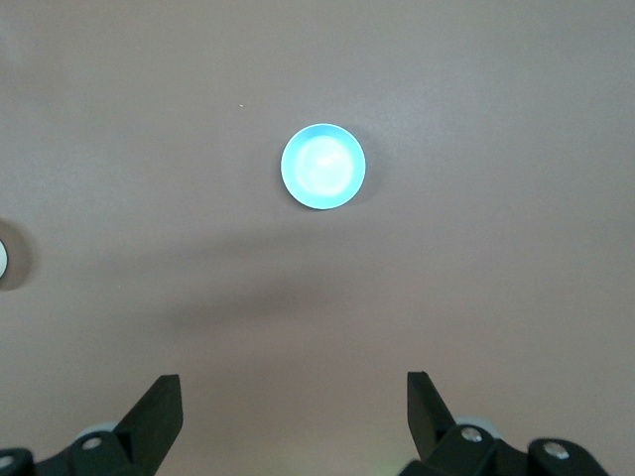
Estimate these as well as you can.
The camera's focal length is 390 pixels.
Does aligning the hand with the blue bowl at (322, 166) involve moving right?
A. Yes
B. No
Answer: A
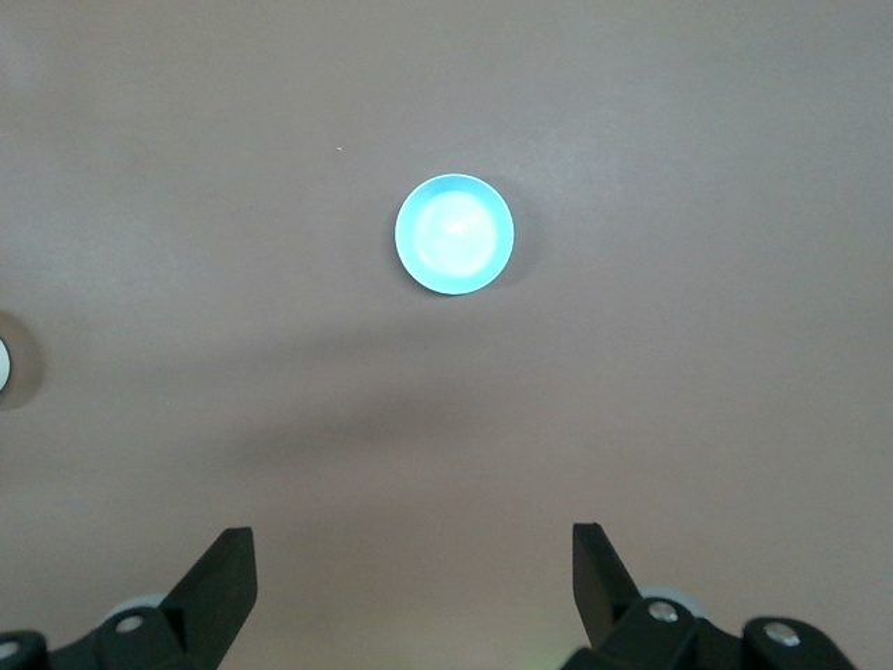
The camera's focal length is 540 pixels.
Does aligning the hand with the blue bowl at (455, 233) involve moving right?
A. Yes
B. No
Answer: A
